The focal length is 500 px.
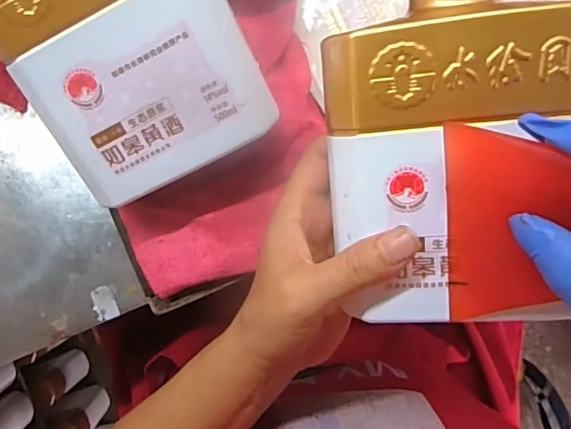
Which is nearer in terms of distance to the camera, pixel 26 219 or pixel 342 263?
pixel 342 263

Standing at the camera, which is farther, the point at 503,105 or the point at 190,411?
the point at 190,411

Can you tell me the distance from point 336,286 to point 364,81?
89 millimetres

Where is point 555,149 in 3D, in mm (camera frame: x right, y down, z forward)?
(96, -24, 194)

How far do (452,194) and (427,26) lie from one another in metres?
0.070

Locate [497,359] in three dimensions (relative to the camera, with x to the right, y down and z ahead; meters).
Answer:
(0.182, 0.126, 0.474)

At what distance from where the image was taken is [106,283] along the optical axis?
351mm

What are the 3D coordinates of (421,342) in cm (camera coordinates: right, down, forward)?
(10.8, 10.4, 43.3)

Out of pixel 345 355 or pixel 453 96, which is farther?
pixel 345 355

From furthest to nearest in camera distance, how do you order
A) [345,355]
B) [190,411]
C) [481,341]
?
[481,341] > [345,355] > [190,411]

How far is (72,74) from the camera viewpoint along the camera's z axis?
0.228 metres

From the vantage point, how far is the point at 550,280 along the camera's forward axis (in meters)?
0.202

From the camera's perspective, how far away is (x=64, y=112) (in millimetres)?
235

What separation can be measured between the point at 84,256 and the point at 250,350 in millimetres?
160

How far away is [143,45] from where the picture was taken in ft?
0.745

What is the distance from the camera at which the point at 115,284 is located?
35.0cm

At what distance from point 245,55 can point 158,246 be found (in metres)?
0.124

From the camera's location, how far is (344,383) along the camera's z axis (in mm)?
350

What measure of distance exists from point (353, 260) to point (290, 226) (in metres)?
0.046

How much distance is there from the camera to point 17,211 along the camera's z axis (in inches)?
13.82

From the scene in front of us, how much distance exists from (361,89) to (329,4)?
15.0 centimetres

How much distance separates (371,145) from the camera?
225mm

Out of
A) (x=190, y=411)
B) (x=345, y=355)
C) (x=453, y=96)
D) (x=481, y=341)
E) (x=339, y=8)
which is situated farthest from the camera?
(x=481, y=341)
